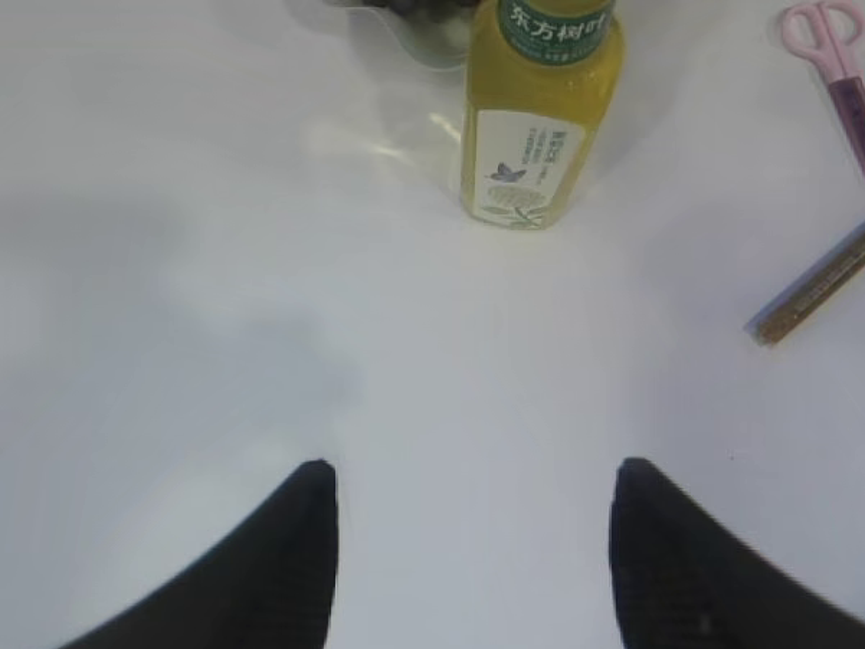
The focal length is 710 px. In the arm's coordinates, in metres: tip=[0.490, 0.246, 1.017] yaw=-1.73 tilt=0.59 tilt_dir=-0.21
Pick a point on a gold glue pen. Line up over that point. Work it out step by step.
Gold glue pen: at (861, 251)
Spot straight below the gripper: (448, 492)
Error right in the picture ≈ 0.224 m
Error up in the picture ≈ 0.133 m
Picture right, in the arm's axes = (cos(yaw), sin(yaw)) = (cos(-1.73), sin(-1.73)) = (-0.159, -0.987)
Picture up, in the arm's axes = (-sin(yaw), cos(yaw)) = (0.987, -0.159)
Move = error right * picture right + error up * picture up = 0.224 * (-0.159, -0.987) + 0.133 * (0.987, -0.159) = (0.096, -0.242) m
Goal = tip + move = (0.490, 0.246) + (0.096, -0.242) = (0.586, 0.004) m
Length of the move = sqrt(0.096^2 + (-0.242)^2) = 0.260 m
Already lined up (within 0.02 m)? 0.260 >= 0.02, so no
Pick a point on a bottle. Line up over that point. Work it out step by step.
Bottle: at (544, 61)
Spot straight below the gripper: (448, 492)
Error right in the picture ≈ 0.029 m
Error up in the picture ≈ 0.150 m
Picture right, in the arm's axes = (cos(yaw), sin(yaw)) = (cos(-1.73), sin(-1.73)) = (-0.159, -0.987)
Picture up, in the arm's axes = (-sin(yaw), cos(yaw)) = (0.987, -0.159)
Move = error right * picture right + error up * picture up = 0.029 * (-0.159, -0.987) + 0.150 * (0.987, -0.159) = (0.143, -0.052) m
Goal = tip + move = (0.490, 0.246) + (0.143, -0.052) = (0.633, 0.194) m
Length of the move = sqrt(0.143^2 + (-0.052)^2) = 0.152 m
Already lined up (within 0.02 m)? 0.152 >= 0.02, so no
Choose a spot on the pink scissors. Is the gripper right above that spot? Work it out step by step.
Pink scissors: at (832, 56)
Spot straight below the gripper: (448, 492)
Error right in the picture ≈ 0.225 m
Error up in the picture ≈ 0.258 m
Picture right, in the arm's axes = (cos(yaw), sin(yaw)) = (cos(-1.73), sin(-1.73)) = (-0.159, -0.987)
Picture up, in the arm's axes = (-sin(yaw), cos(yaw)) = (0.987, -0.159)
Move = error right * picture right + error up * picture up = 0.225 * (-0.159, -0.987) + 0.258 * (0.987, -0.159) = (0.219, -0.263) m
Goal = tip + move = (0.490, 0.246) + (0.219, -0.263) = (0.709, -0.017) m
Length of the move = sqrt(0.219^2 + (-0.263)^2) = 0.342 m
Lined up (within 0.02 m)? 0.342 >= 0.02, so no
